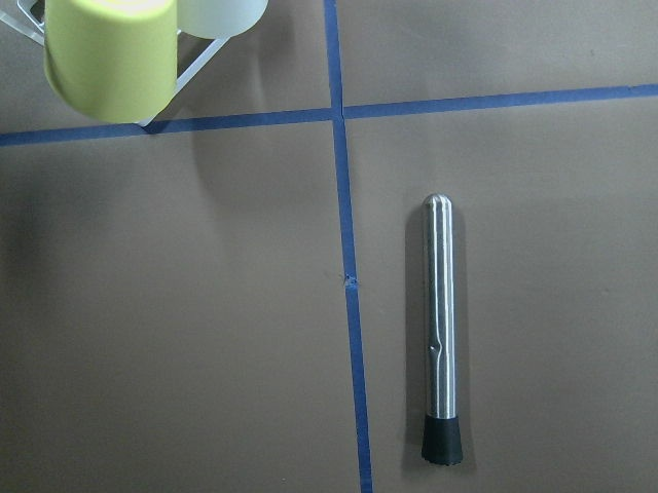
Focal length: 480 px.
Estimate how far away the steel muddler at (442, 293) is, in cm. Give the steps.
Physical span ~ 21.0 cm
Edges: (442, 195), (442, 464)
Span in the image = 464 - 195 = 269 px
Depth = focal length * physical span / span in the image = 480 * 21.0 / 269 = 37.5 cm
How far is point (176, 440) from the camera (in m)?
0.39
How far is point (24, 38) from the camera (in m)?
0.37
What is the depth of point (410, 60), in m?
0.38
